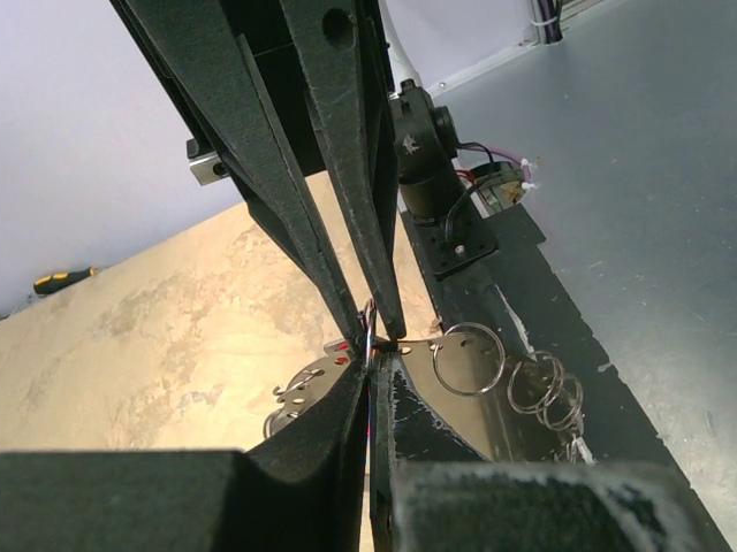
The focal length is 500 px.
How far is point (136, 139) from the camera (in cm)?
72.3
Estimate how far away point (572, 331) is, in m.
0.397
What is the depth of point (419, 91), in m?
0.435
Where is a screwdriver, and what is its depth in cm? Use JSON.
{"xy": [50, 284], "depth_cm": 83.3}
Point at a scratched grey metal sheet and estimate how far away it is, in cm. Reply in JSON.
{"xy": [697, 115], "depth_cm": 50.3}
